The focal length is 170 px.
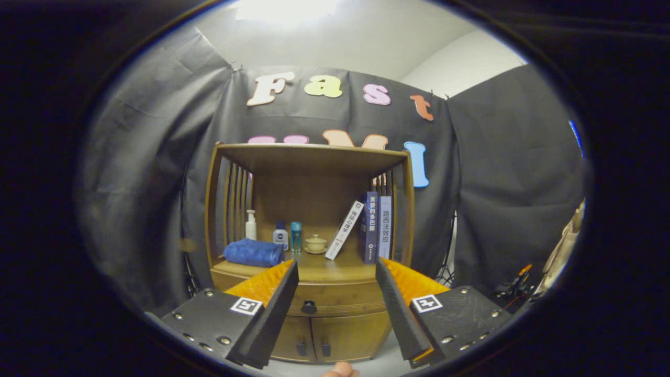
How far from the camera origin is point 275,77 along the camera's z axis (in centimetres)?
90.1

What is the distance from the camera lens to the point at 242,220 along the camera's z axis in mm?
575

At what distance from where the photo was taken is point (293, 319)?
0.312m

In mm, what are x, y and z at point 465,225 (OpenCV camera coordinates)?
(862, 235, 925)

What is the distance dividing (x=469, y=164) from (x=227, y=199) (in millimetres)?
1410

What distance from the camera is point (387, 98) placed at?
3.508 feet

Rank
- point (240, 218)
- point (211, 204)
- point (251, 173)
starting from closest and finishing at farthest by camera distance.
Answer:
point (211, 204) → point (240, 218) → point (251, 173)

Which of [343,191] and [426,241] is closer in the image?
[343,191]

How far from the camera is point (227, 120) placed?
0.734 m

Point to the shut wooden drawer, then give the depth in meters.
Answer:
(335, 298), 0.362 meters

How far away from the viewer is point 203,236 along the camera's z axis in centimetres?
61.4

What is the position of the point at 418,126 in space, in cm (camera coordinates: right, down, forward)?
(58.0, -57.9, 106.9)

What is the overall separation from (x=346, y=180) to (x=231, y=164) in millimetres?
487

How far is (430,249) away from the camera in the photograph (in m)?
0.944

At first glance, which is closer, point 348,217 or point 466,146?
point 348,217

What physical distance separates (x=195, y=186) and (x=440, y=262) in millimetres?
1583

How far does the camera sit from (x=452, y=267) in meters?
0.938

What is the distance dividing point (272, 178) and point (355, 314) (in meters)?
0.673
